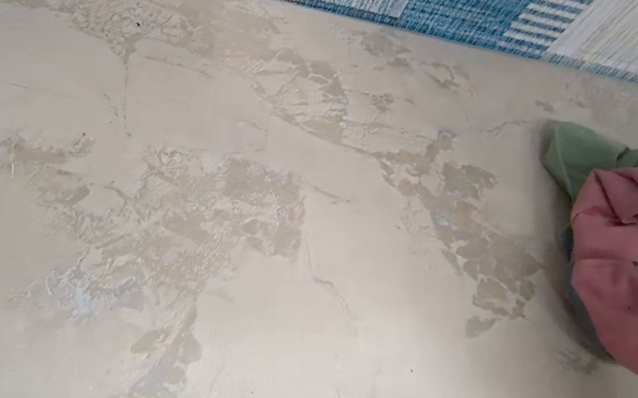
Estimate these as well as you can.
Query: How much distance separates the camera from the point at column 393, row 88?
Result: Estimated at 552 mm.
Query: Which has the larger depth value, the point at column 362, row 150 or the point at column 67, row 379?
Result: The point at column 362, row 150 sits farther back.
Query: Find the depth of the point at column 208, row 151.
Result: Looks like 417 mm.
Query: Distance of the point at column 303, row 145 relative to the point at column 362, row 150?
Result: Around 62 mm, point to point.
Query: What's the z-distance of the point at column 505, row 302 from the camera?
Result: The depth is 468 mm.
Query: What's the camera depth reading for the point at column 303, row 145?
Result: I'd say 464 mm.
